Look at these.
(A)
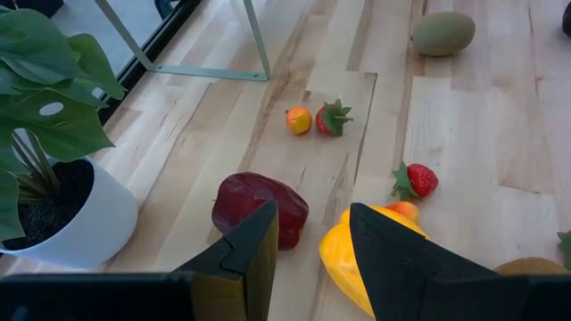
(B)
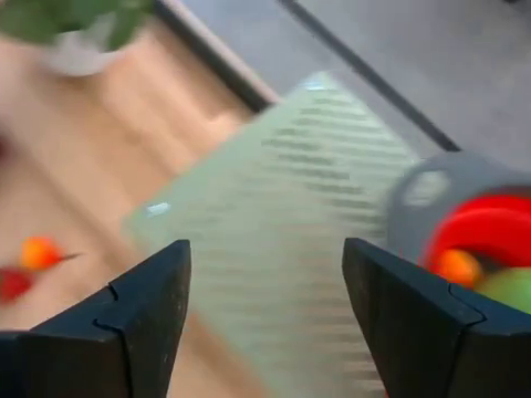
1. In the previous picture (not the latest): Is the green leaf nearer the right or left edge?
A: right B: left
B
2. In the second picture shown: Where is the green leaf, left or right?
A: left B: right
A
